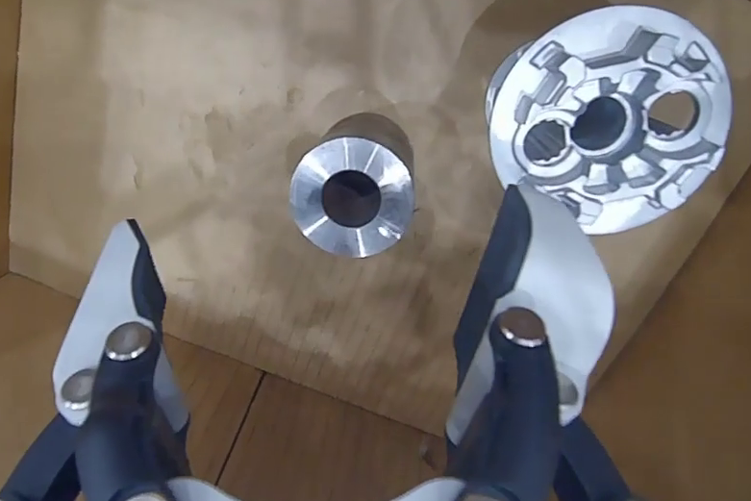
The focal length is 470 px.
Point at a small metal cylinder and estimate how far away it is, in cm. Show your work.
Location: (353, 186)
Endpoints: (290, 185), (413, 185)
Apparent span = 413 - 290 = 123 px
Physical span ≈ 3.7 cm
Distance from the camera = focal length × physical span / apparent span = 470 × 3.7 / 123 = 14.1 cm
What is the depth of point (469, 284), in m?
0.195
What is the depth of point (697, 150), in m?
0.115
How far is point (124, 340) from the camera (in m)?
0.088
